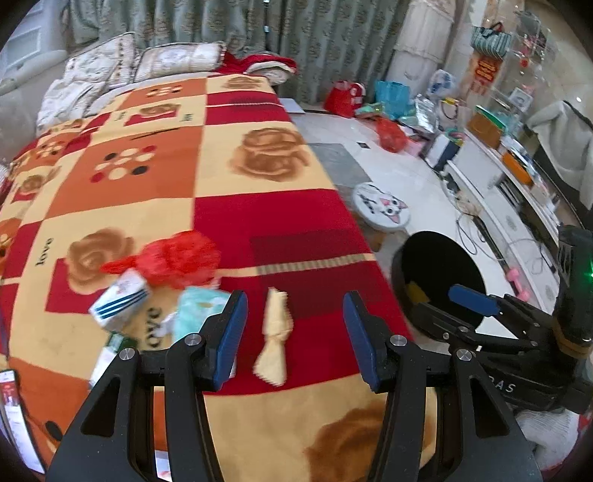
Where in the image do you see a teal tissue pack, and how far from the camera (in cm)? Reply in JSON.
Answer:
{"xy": [196, 309], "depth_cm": 17.8}

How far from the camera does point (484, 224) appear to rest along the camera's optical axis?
1.22 metres

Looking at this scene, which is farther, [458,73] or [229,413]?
[458,73]

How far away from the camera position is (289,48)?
1.49 metres

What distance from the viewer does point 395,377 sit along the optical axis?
0.07 m

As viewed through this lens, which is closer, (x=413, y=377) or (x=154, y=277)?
(x=413, y=377)

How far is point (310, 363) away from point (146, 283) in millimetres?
185

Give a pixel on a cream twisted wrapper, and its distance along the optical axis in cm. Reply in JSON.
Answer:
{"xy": [274, 336], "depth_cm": 20.4}

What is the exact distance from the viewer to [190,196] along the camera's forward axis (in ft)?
1.03

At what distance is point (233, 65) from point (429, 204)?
154.5cm

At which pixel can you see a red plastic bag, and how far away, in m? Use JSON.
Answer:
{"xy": [177, 258], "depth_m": 0.203}

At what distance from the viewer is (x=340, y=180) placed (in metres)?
1.22

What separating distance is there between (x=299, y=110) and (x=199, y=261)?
4.668 ft

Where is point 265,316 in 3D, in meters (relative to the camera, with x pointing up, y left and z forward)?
(-0.078, 0.032, 0.229)

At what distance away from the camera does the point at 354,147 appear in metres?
1.52

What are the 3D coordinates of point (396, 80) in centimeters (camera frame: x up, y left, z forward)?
(153.7, -96.0, 169.2)

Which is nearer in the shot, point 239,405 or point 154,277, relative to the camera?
point 239,405

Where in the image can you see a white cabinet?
(495, 192)

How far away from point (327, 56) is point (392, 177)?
132.0 centimetres

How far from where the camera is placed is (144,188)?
312 mm

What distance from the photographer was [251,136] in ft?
1.46
